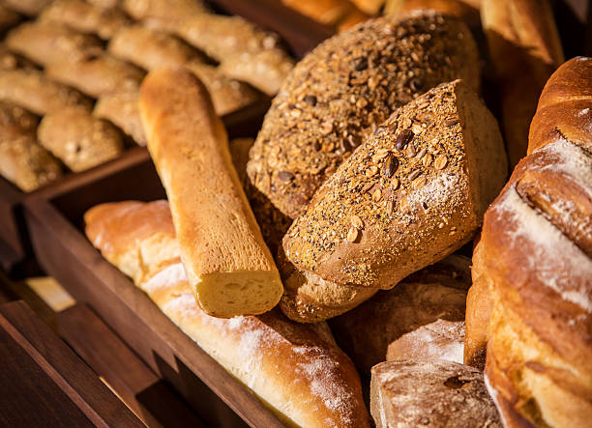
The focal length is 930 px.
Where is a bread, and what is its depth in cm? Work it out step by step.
Location: (208, 198)
Endpoints: (160, 71), (249, 314)
Apparent size = √((249 − 160)² + (314 − 71)²) = 259 px
True size ≈ 17.8 cm
Distance = focal length × true size ÷ apparent size = 930 × 17.8 ÷ 259 = 63.9 cm
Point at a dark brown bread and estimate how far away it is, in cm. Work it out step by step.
Location: (352, 99)
Endpoints: (251, 180), (457, 19)
Apparent size = √((457 − 251)² + (180 − 19)²) = 261 px
True size ≈ 18.9 cm
Distance = focal length × true size ÷ apparent size = 930 × 18.9 ÷ 261 = 67.3 cm
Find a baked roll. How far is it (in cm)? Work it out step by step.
Location: (399, 198)
Endpoints: (282, 306), (489, 113)
Apparent size = √((489 − 282)² + (306 − 113)²) = 283 px
True size ≈ 17.8 cm
Distance = focal length × true size ÷ apparent size = 930 × 17.8 ÷ 283 = 58.5 cm
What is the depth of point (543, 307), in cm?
48.8
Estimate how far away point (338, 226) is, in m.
0.591
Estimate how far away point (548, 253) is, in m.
0.493
